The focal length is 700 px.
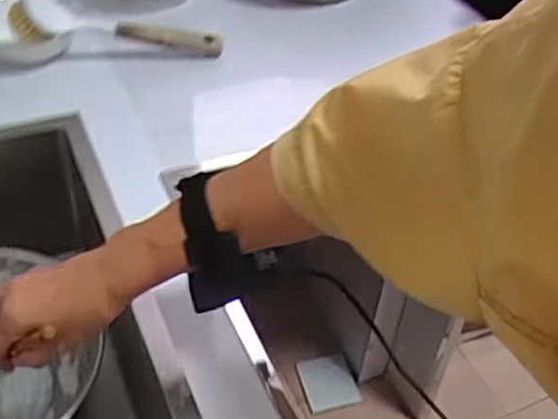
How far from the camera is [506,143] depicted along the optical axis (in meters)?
0.34

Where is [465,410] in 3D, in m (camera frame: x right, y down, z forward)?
(0.392, 0.423, 1.489)

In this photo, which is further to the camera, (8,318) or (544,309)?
(8,318)

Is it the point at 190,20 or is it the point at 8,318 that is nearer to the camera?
the point at 8,318

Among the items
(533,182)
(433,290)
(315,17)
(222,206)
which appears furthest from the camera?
(315,17)

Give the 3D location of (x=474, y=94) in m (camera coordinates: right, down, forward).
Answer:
(0.098, -0.058, 0.349)

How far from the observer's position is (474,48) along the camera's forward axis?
0.35 metres

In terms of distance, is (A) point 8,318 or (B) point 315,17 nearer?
(A) point 8,318

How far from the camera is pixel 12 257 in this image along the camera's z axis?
2.525ft

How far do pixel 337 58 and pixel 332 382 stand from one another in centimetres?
78.2

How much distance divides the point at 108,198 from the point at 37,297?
1.213ft

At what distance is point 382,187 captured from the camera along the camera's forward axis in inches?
16.42

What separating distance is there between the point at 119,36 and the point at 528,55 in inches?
25.52

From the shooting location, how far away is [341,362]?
1.56 m

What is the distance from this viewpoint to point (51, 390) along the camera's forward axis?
28.56 inches

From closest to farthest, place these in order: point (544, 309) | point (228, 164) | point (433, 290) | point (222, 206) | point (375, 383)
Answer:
point (544, 309)
point (433, 290)
point (222, 206)
point (228, 164)
point (375, 383)

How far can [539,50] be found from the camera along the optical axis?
1.031 ft

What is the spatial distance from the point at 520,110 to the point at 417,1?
0.81 metres

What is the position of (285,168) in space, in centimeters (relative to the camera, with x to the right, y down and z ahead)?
(0.4, -2.6, 44.5)

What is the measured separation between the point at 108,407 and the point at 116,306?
38.2 cm

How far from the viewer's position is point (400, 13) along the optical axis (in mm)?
1091

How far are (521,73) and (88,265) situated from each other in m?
0.33

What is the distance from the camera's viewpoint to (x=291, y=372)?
5.079 feet
